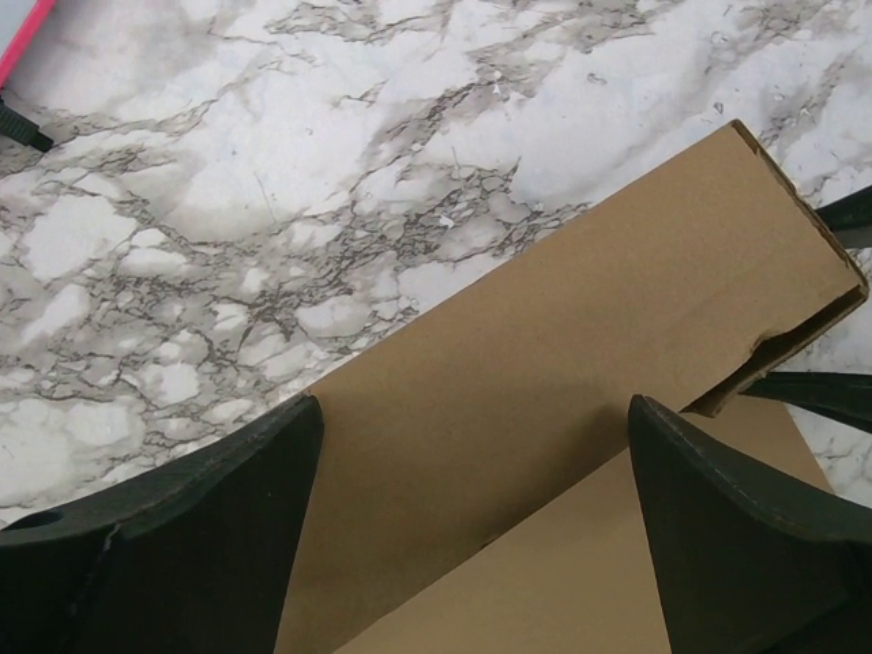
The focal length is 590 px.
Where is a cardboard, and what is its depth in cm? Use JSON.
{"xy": [679, 289], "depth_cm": 16.2}
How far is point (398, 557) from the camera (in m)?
0.149
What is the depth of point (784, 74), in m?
0.372
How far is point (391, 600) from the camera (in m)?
0.149
